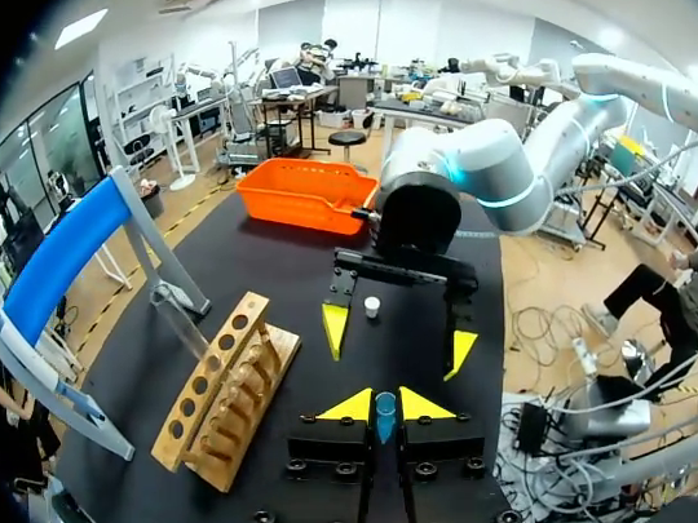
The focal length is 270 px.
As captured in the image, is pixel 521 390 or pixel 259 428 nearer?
pixel 259 428

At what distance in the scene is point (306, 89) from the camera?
1996mm

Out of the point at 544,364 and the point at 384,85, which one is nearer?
the point at 544,364

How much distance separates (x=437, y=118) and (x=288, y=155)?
66.83 inches

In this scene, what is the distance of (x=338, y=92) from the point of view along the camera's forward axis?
11.318 feet

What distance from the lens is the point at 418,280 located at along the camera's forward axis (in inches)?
9.99

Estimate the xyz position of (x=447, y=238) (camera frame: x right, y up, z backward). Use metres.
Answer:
(0.091, 0.023, -0.242)

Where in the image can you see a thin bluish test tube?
(384, 416)

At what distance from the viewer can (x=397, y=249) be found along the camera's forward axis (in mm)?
255

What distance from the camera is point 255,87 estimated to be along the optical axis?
2483mm

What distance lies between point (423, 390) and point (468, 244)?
0.330 metres

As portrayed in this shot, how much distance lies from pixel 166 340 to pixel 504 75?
5.939 ft

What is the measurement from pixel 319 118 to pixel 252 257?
11.934ft

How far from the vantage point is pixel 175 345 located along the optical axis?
1.222ft

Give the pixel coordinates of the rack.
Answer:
[221, 390]

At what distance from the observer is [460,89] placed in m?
1.908

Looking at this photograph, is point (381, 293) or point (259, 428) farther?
point (381, 293)

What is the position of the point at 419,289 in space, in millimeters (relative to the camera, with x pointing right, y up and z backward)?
(116, -47, -443)

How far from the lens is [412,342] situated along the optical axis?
1.221ft
